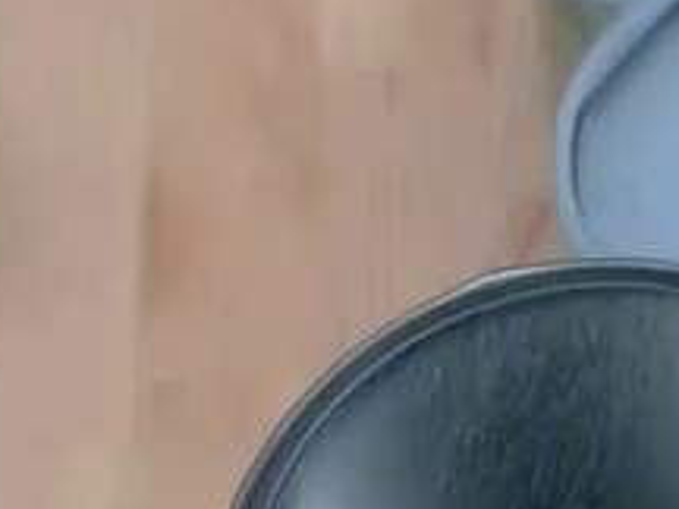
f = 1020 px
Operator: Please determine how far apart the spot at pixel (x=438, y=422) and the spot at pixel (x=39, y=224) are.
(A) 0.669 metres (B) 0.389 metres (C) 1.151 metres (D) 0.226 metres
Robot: D
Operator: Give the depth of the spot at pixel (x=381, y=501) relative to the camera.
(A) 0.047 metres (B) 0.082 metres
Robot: B
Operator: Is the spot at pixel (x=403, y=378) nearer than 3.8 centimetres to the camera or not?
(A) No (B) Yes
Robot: A
